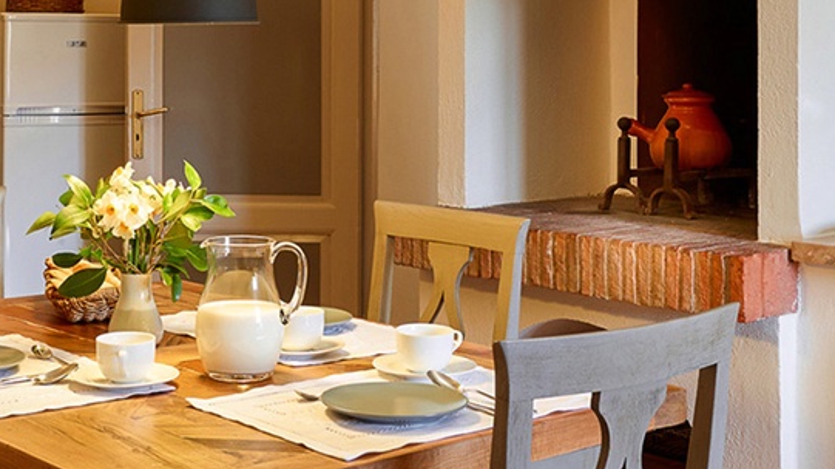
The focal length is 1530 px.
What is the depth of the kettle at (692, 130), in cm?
402.7
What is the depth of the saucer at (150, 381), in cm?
244.1
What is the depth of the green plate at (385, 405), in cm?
221.9
